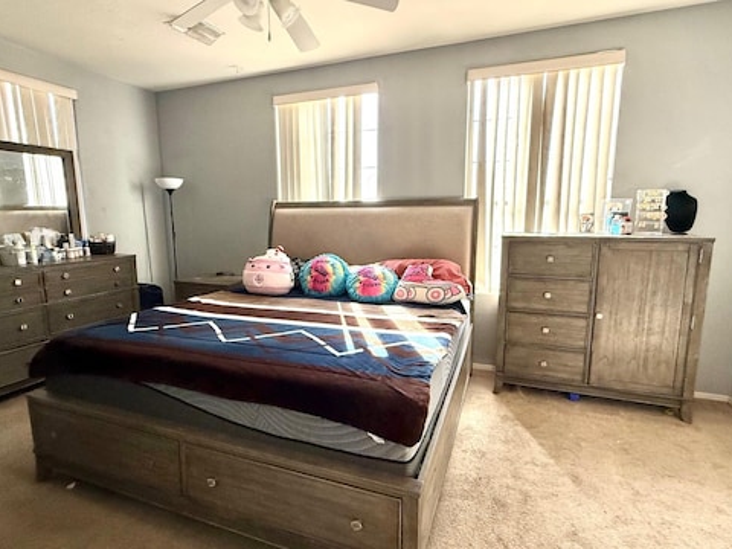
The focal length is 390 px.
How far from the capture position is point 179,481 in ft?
5.39

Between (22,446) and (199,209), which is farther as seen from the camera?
(199,209)

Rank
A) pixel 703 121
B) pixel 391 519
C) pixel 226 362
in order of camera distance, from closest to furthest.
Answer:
1. pixel 391 519
2. pixel 226 362
3. pixel 703 121

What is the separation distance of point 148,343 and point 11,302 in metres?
1.92

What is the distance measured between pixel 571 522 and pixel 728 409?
6.23 feet

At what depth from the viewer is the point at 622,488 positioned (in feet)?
6.42

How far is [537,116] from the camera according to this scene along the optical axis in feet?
10.2

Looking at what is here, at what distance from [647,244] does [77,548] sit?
3398 mm

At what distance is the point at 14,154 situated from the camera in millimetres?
3230

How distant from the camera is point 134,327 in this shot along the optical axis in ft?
6.51

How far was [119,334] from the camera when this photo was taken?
1.84 metres

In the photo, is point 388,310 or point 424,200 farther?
point 424,200

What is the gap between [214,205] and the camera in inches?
171

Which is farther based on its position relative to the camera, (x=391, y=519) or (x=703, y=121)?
(x=703, y=121)

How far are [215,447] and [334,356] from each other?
584 millimetres

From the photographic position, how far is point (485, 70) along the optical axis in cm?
316

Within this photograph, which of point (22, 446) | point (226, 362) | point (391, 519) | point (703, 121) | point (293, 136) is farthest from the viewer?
point (293, 136)

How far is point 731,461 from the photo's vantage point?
2.17 meters

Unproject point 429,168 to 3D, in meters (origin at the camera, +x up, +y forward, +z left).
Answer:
(0.93, 3.44, -0.55)

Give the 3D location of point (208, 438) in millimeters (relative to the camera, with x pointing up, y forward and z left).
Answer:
(-652, 1562, 629)

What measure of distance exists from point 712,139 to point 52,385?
4.24 m

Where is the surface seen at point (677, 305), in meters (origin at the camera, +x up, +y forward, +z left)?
(-0.20, 2.54, -2.00)

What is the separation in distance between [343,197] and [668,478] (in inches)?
120
